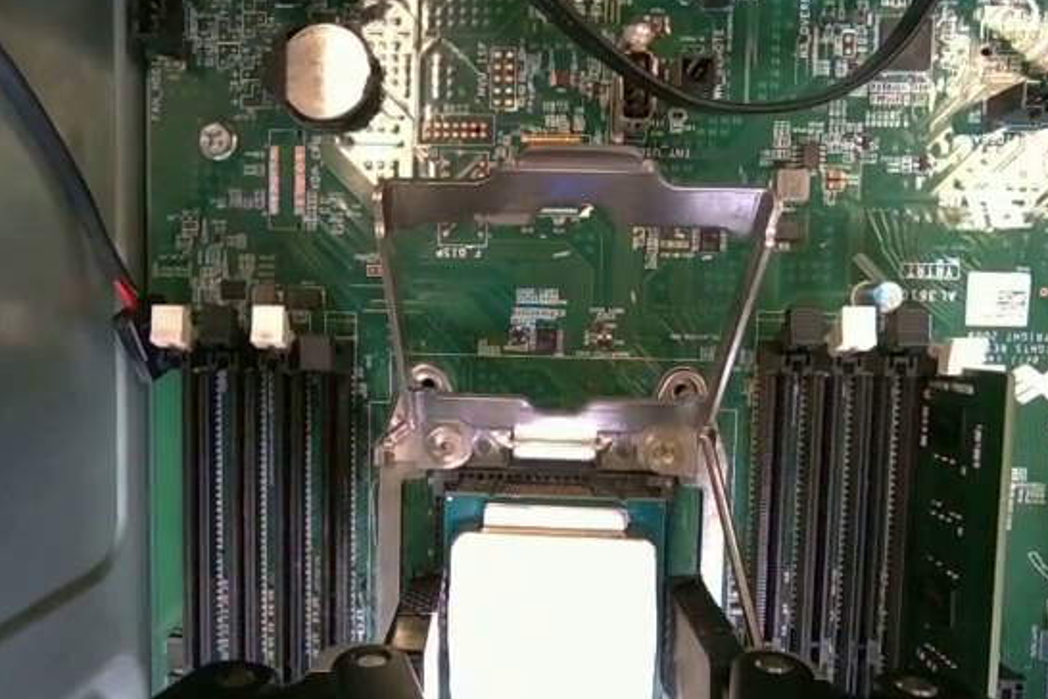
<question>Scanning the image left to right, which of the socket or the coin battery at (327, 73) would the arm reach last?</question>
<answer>The socket.</answer>
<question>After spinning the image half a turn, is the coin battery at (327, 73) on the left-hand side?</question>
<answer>No.</answer>
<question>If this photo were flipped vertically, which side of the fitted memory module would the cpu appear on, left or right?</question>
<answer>Left.</answer>
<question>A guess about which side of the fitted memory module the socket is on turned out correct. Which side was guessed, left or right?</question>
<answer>Left.</answer>
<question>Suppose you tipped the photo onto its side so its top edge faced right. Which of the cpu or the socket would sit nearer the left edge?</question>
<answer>The cpu.</answer>
